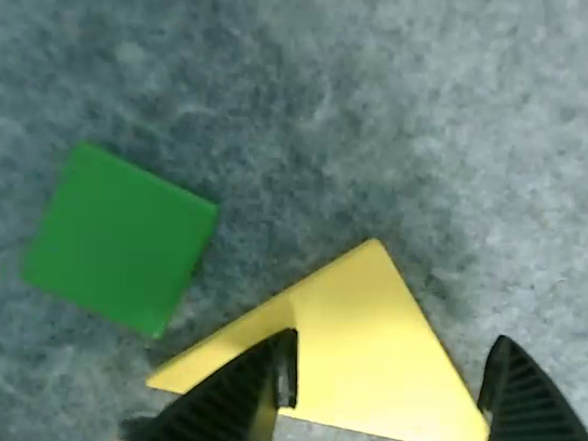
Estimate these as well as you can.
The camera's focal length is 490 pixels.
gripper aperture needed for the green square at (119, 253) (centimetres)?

3.5 cm.

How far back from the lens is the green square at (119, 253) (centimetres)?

11.5 cm.

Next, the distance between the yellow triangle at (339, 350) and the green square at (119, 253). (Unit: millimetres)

58 mm.

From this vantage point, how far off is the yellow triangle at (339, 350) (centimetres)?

12.3 cm.

